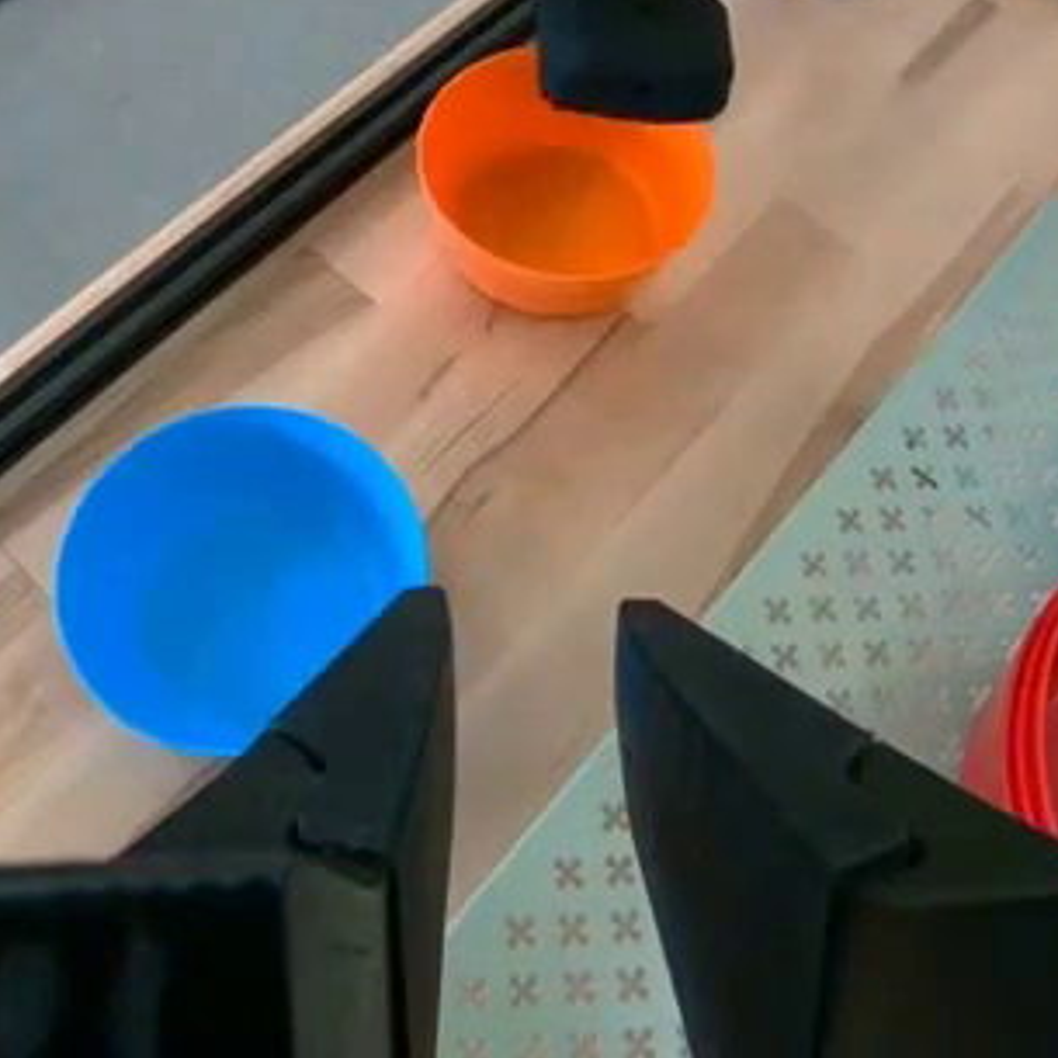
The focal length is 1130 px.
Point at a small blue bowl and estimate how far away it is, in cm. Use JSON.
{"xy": [241, 546], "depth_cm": 41.1}
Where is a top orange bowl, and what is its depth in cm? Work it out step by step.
Location: (570, 195)
Endpoints: (420, 135), (677, 248)
Size in pixels = sqrt((677 - 420)^2 + (248 - 135)^2) = 281 px
True size: about 11.5 cm
Distance = focal length * true size / size in pixels = 1130 * 11.5 / 281 = 46.2 cm
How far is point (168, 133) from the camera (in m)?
1.602
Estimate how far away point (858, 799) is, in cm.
6.7
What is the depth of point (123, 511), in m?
0.384
